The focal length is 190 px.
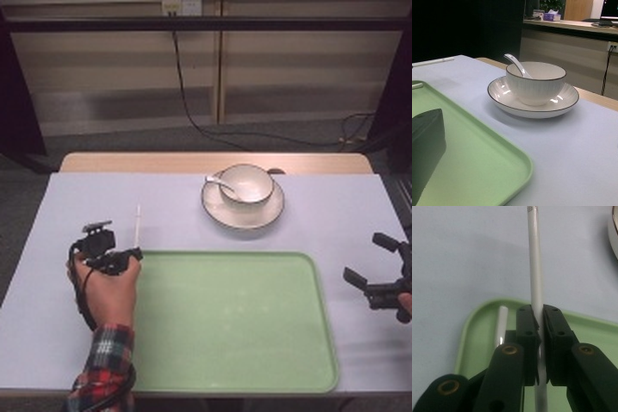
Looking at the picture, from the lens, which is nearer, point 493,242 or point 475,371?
point 475,371

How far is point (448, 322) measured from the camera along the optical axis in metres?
0.137

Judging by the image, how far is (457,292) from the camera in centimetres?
15.0

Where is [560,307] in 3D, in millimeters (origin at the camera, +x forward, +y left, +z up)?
(188, -47, 1)

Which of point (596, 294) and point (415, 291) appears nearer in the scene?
point (415, 291)

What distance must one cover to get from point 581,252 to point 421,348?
20.9 cm

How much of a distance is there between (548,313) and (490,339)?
0.063m

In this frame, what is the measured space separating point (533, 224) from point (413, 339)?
10.7cm

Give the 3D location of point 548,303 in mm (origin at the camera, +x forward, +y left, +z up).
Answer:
(184, -34, 6)

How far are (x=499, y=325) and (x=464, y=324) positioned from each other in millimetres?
27

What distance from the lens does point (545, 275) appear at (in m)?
0.197

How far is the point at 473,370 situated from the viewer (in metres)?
0.128

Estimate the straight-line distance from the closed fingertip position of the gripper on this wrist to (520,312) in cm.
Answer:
2.0

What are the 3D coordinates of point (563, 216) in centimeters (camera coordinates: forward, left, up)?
(24.9, -6.6, 12.5)

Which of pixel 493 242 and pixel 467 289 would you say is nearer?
pixel 467 289

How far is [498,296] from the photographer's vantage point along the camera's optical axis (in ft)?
0.537

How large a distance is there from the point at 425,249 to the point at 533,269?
10.1 centimetres

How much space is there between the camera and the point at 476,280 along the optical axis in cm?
16.2

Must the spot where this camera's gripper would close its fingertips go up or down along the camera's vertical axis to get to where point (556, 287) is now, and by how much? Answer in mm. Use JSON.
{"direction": "up", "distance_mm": 30}

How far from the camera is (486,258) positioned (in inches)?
6.89

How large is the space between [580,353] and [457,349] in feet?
0.301

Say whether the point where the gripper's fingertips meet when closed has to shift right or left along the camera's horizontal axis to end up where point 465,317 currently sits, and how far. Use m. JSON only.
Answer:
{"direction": "left", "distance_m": 0.050}

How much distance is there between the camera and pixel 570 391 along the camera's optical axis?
73 mm

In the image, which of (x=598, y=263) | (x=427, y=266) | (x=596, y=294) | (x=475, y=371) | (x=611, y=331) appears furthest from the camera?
(x=598, y=263)

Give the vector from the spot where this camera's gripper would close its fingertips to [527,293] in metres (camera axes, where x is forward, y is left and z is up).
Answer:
(0.065, 0.000, 0.022)

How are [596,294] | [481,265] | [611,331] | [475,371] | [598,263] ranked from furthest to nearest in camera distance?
[598,263], [596,294], [611,331], [481,265], [475,371]

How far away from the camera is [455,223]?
0.578 feet
